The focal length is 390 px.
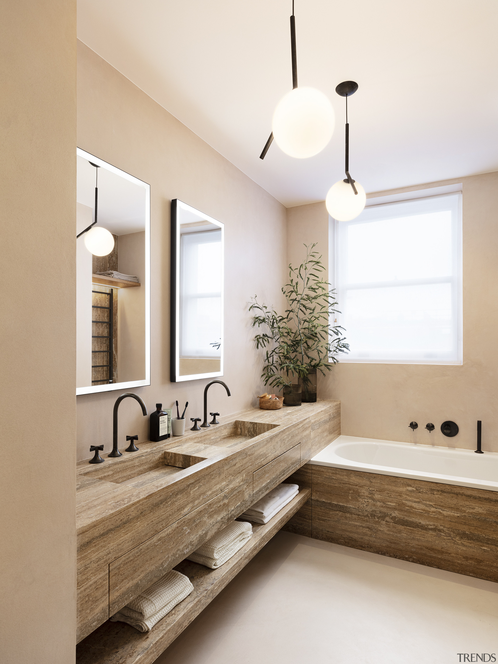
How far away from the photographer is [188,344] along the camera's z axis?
2.38 metres

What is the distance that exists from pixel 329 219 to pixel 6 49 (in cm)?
321

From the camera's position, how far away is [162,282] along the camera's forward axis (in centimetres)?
220

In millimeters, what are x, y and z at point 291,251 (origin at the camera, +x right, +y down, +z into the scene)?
(427, -798, 3873)

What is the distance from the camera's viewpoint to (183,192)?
236cm

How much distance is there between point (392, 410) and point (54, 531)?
302 centimetres

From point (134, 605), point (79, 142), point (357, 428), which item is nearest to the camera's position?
point (134, 605)

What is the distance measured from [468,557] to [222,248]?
2.49 metres

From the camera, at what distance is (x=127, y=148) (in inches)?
76.8

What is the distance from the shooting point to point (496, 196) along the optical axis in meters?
3.09

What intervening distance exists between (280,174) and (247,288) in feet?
3.12

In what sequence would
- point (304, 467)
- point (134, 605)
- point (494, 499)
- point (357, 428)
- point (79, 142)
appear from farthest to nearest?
1. point (357, 428)
2. point (304, 467)
3. point (494, 499)
4. point (79, 142)
5. point (134, 605)

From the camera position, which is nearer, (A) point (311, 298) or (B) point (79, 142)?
(B) point (79, 142)

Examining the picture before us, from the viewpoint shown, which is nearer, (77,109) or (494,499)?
(77,109)

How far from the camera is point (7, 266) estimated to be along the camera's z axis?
84cm

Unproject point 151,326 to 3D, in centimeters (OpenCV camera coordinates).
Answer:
(-53, -3, 211)

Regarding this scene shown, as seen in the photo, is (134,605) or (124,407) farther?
(124,407)

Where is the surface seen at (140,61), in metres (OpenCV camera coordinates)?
(-0.52, -1.29, 1.86)

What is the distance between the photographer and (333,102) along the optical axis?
2213 millimetres

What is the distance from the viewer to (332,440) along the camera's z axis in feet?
11.1

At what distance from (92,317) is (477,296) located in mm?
2899

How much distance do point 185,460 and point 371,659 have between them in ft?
3.86

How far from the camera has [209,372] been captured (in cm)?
257
